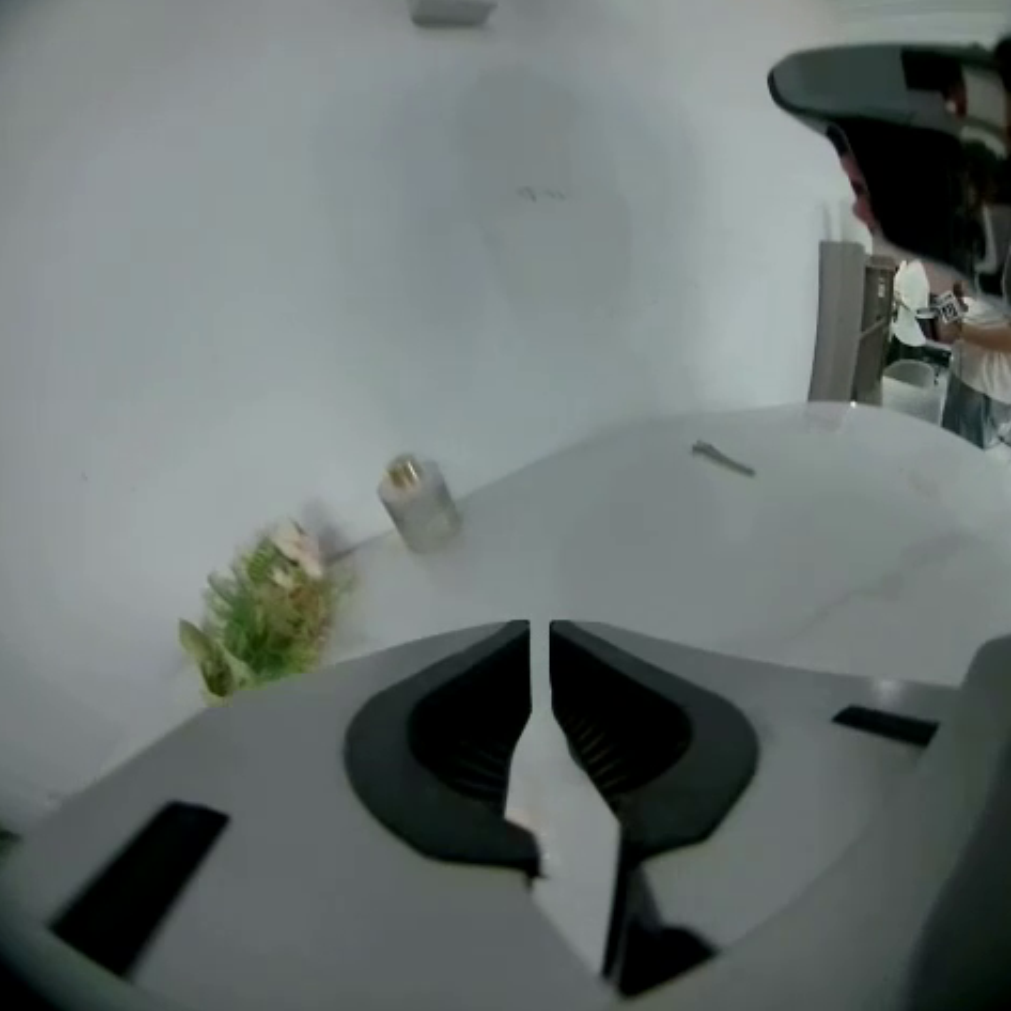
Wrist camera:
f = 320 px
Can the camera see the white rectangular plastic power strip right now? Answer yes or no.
No.
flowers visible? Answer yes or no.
Yes.
